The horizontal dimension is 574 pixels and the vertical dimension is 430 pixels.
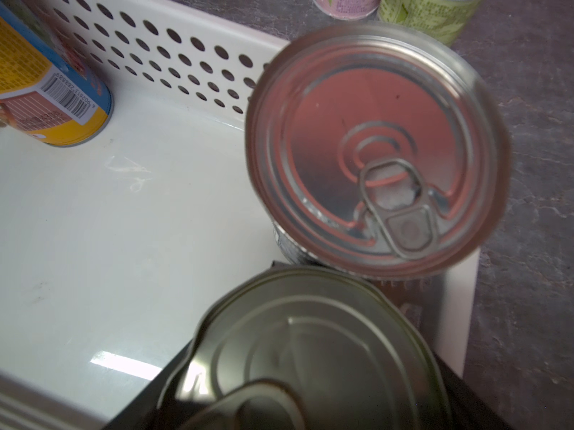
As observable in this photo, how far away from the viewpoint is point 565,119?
0.653 feet

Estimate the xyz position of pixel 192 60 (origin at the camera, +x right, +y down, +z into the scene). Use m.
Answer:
(-0.059, -0.091, 0.155)

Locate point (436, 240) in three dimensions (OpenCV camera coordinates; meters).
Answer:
(0.046, 0.007, 0.071)

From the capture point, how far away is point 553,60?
0.700 feet

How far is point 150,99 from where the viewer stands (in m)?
0.207

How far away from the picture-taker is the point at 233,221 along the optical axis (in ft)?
0.605

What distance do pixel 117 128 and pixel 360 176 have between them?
0.686 ft

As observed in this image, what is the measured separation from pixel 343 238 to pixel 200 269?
0.134m

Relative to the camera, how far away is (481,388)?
6.17 inches

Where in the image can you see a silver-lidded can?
[309, 342]

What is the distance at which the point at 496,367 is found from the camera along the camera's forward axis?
0.159 m

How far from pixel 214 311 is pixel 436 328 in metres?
0.084

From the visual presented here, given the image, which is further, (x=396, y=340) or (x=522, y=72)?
(x=522, y=72)

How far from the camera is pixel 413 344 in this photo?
6.6 cm

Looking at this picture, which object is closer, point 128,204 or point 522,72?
point 128,204

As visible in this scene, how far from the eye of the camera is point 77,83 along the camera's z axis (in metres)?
0.172

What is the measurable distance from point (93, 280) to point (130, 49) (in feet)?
0.491
